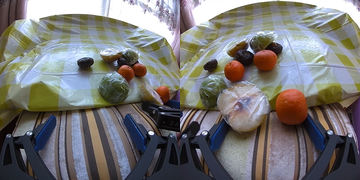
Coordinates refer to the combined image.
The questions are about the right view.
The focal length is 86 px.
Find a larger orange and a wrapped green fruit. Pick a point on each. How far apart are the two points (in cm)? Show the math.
Larger orange: at (265, 60), depth ≈ 13.2 cm
Wrapped green fruit: at (212, 93), depth ≈ 11.5 cm
Offset across the image ≈ 9.9 cm
Depth offset = 13.2 - 11.5 = 1.7 cm
Straight-line distance = √(offset across the image² + depth offset²) = √(9.9² + 1.7²) = 10.0 cm
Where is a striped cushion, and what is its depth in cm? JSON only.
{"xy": [281, 145], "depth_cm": 7.6}
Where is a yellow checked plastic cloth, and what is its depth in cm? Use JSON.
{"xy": [323, 58], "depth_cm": 15.8}
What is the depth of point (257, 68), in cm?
16.0
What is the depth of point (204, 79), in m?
0.175
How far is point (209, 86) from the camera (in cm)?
11.4
